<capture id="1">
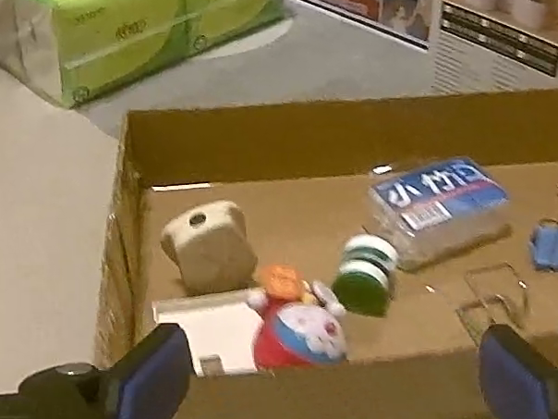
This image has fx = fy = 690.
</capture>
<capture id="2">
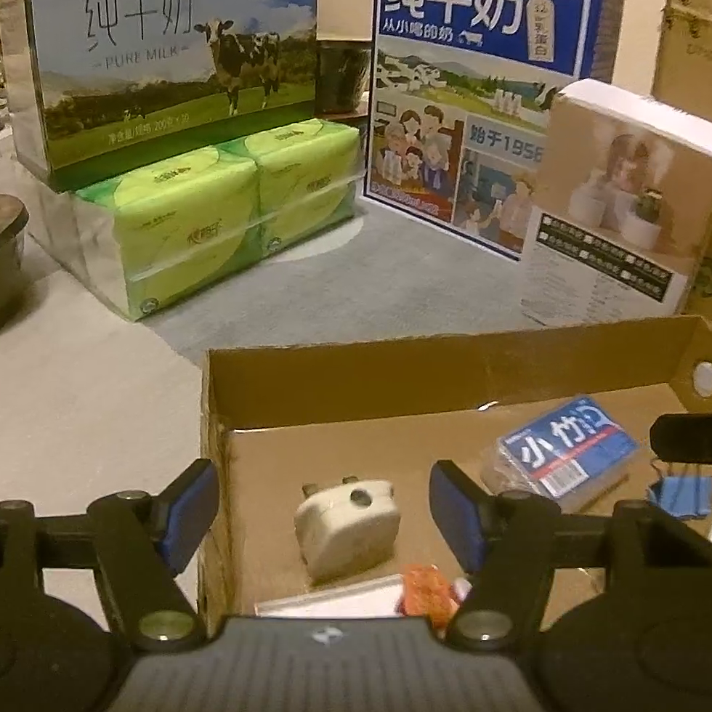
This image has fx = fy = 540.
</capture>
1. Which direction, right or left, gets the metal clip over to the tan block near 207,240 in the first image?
left
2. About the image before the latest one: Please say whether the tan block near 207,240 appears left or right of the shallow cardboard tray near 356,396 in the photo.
left
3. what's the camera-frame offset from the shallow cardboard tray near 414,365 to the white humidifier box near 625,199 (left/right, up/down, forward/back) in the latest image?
right by 15 centimeters, then up by 11 centimeters, then forward by 2 centimeters
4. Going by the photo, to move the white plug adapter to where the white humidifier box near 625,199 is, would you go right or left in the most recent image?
right
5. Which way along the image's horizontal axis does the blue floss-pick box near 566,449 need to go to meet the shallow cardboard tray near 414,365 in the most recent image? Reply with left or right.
left
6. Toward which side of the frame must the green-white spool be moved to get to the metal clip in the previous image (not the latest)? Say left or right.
right
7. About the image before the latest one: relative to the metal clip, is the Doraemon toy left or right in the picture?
left
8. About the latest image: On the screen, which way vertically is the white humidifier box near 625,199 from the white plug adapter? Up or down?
up
